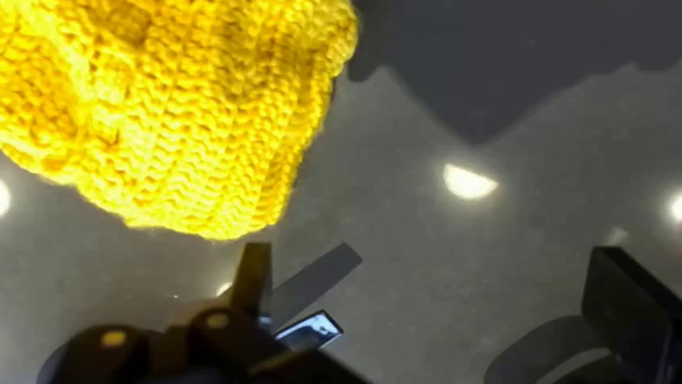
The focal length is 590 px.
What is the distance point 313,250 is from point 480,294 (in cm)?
10.3

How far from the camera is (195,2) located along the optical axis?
25.6 cm

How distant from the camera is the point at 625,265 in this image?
145 millimetres

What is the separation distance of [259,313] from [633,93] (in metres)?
0.249

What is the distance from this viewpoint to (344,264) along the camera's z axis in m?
0.344

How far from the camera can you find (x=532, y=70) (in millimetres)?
295

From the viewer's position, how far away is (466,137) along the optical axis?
12.21 inches

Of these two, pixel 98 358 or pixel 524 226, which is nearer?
pixel 98 358

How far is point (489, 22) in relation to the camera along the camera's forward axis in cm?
28.7

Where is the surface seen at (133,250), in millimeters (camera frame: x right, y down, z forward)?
(-123, 34, 343)

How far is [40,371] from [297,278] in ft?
0.621

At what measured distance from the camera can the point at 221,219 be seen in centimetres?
29.2

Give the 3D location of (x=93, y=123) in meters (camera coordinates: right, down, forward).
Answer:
(-0.115, -0.032, 0.271)

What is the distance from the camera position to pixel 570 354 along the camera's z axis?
14.39 inches

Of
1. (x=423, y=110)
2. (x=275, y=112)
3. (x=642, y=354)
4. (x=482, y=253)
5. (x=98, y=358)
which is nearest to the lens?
(x=98, y=358)

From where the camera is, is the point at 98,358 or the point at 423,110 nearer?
the point at 98,358

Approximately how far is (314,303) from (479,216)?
111mm

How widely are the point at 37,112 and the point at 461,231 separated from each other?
0.746 ft

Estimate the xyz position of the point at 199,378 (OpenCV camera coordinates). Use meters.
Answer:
(-0.027, 0.036, 0.111)

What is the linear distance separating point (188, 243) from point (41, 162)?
9.3cm

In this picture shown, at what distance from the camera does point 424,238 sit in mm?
335

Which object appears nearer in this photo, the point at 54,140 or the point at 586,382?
the point at 54,140

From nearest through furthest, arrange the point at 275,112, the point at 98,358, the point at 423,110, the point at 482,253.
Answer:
the point at 98,358 < the point at 275,112 < the point at 423,110 < the point at 482,253
